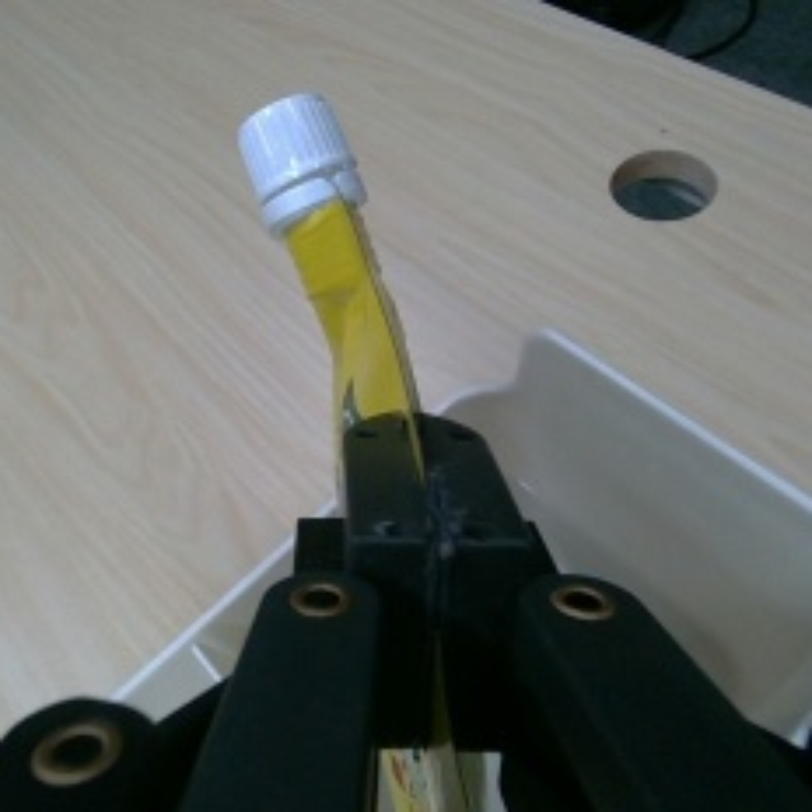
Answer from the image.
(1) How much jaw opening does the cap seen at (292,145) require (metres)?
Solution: roughly 0.016 metres
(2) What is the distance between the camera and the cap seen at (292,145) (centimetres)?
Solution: roughly 12.3 centimetres
